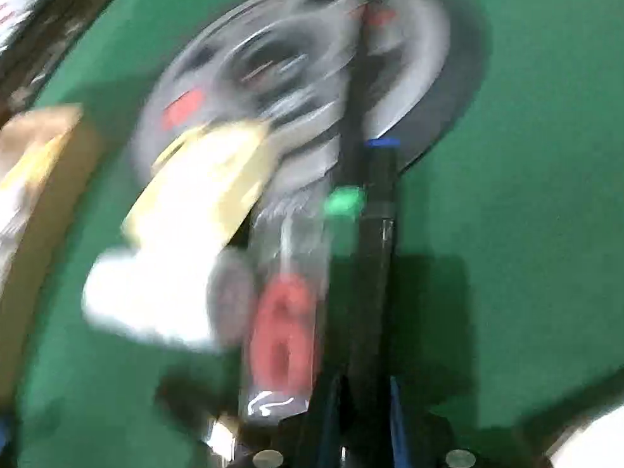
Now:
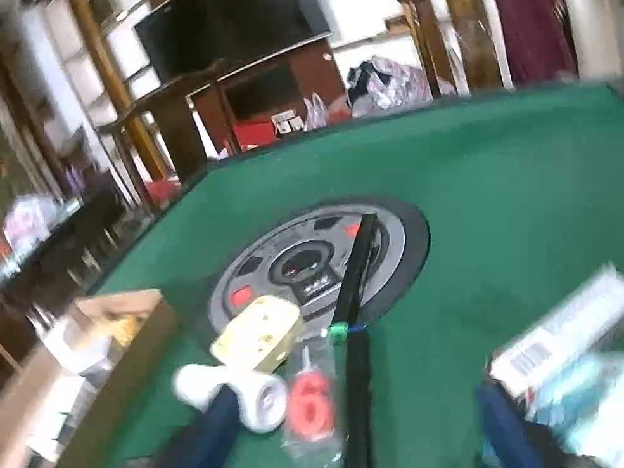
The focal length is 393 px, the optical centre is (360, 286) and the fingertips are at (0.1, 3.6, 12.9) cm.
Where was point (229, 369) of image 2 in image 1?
[144, 254]
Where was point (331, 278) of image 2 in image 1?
[319, 90]
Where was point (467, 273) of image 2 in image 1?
[536, 135]
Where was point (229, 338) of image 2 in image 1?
[152, 197]
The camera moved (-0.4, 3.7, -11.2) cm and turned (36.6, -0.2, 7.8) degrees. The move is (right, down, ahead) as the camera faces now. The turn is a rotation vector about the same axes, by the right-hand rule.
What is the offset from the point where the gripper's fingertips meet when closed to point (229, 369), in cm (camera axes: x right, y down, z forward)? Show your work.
Match in image 1: (144, 254)
Lens distortion: large, but it mostly cancels out here
With the camera's turn undone = (144, 254) rotated by (-36.6, 0.2, -7.8) degrees = (119, 570)
Parallax in y = 570 - 369 = 201 px
Pixels from centre = 570 - 286 = 284 px
Depth = (focal length × move down - pixels from centre × move ahead) / parallax = (393 × 3.7 - 284 × (-11.2)) / 201 = (1454.1 - (-3180.8)) / 201 = 4634.9 / 201 = 23.1 cm
Right of the camera ≈ -8.1 cm
Down from the camera ≈ 5.1 cm
From the fingertips = (right, down, depth) - fingertips = (-8.1, 5.1, 23.1) - (0.1, 3.6, 12.9) = (-8.2, 1.5, 10.2) cm
Between the fingers? no
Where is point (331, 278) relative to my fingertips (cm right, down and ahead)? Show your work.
Match in image 1: (319, 90)
Lens distortion: too large to triangulate
Depth ≈ 31.2 cm
Right of the camera = (x - centre x) × depth / focal length = (331 - 360) × 31.2 / 393 = -2.3 cm
Down from the camera = (y - centre y) × depth / focal length = (278 - 286) × 31.2 / 393 = -0.6 cm
From the fingertips = (right, down, depth) - fingertips = (-2.3, -0.6, 31.2) - (0.1, 3.6, 12.9) = (-2.4, -4.2, 18.3) cm
Between the fingers? no
